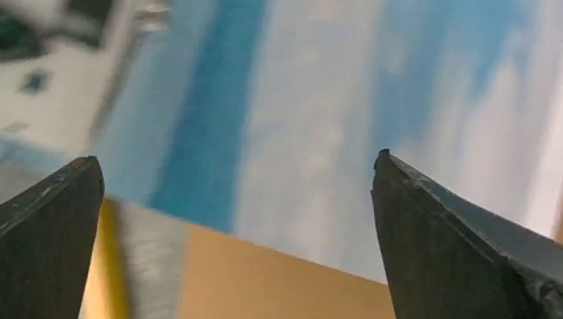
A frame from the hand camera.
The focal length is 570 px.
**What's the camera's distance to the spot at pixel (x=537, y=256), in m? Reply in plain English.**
The depth of the spot at pixel (x=537, y=256) is 0.085 metres.

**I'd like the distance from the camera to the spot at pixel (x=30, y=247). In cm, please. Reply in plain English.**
In this image, the depth of the spot at pixel (x=30, y=247) is roughly 9.8 centimetres.

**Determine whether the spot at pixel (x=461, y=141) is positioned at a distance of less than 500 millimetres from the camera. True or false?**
true

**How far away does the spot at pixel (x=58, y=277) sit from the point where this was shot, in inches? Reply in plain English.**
The spot at pixel (x=58, y=277) is at a depth of 4.5 inches.

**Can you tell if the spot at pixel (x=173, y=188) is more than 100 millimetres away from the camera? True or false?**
true

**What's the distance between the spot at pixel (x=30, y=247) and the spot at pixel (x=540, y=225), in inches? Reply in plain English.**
Straight-line distance, the spot at pixel (x=30, y=247) to the spot at pixel (x=540, y=225): 10.1 inches.

